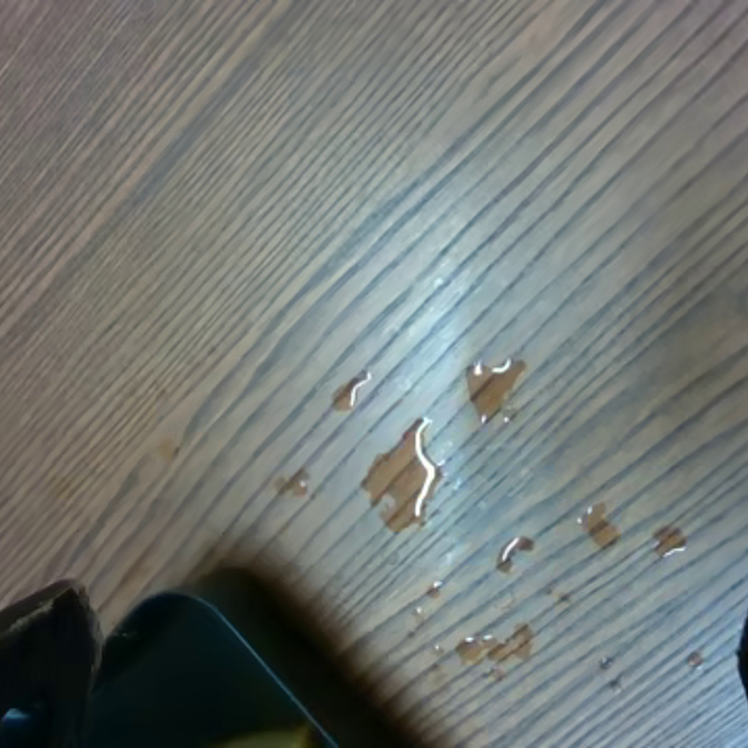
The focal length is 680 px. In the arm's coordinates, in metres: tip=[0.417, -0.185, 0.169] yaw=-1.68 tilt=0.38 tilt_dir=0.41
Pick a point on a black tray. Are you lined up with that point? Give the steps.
Black tray: pixel (204, 665)
Spot straight below the gripper: (504, 419)
Gap right in the picture ~ -0.130 m
Gap up in the picture ~ -0.117 m
Picture right, in the arm's axes = (cos(yaw), sin(yaw)) = (cos(-1.68), sin(-1.68)) = (-0.109, -0.994)
Picture up, in the arm's axes = (-sin(yaw), cos(yaw)) = (0.994, -0.109)
Move = gap right * picture right + gap up * picture up = -0.130 * (-0.109, -0.994) + (-0.117) * (0.994, -0.109) = (-0.102, 0.142) m
Goal = tip + move = (0.417, -0.185) + (-0.102, 0.142) = (0.315, -0.043) m
Length of the move = sqrt((-0.102)**2 + 0.142**2) = 0.175 m
Lined up (within 0.02 m)? 0.175 >= 0.02, so no
